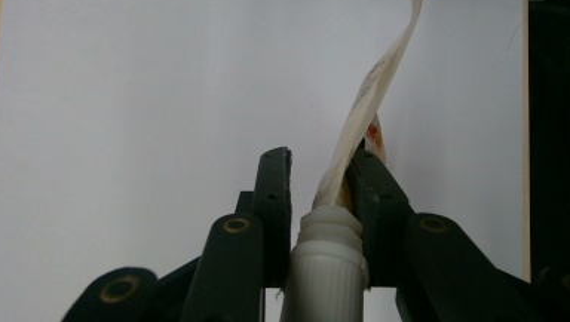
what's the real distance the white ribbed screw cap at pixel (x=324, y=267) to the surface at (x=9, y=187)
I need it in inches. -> 14.9 inches.
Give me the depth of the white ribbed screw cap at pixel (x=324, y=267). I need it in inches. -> 2.9 inches.
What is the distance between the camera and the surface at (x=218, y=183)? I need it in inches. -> 10.5 inches.
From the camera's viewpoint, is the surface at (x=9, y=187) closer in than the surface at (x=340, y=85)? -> No.
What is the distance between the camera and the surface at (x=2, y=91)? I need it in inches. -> 13.0 inches.
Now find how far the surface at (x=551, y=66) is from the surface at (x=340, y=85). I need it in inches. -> 7.4 inches.
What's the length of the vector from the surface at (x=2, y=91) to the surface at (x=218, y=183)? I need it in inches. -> 10.4 inches.
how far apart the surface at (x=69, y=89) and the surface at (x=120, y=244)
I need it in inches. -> 6.2 inches.
